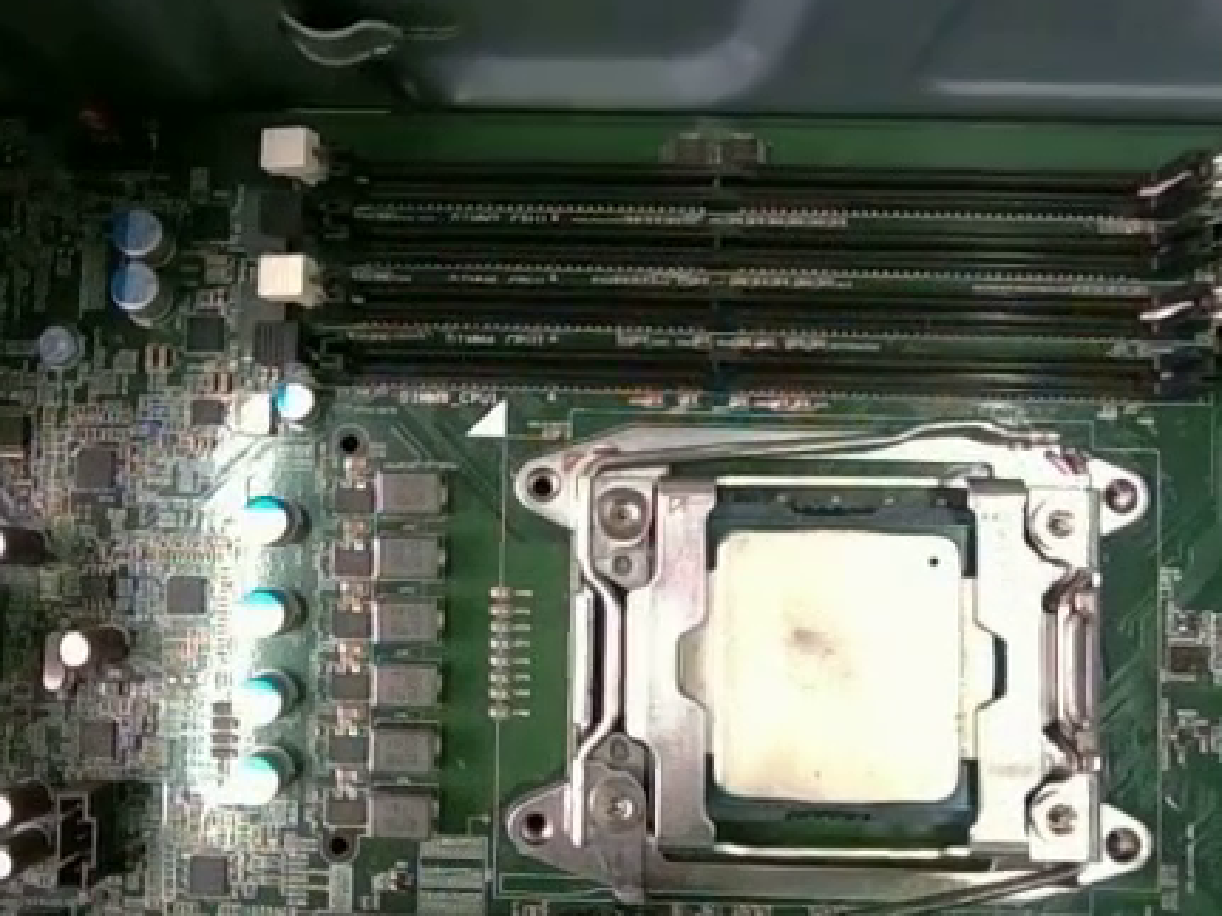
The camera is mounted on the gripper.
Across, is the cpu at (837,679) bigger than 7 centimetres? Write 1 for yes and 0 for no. 0
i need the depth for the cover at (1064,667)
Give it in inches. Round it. 7 inches.
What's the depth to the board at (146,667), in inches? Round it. 7 inches.
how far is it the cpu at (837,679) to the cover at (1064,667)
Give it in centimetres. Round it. 4 centimetres.
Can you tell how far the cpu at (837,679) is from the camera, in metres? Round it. 0.17 metres.
